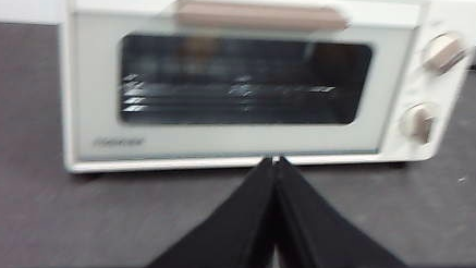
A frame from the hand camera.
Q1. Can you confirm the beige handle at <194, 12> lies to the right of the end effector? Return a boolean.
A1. false

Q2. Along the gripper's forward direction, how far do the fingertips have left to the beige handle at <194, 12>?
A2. 244 millimeters from the fingertips.

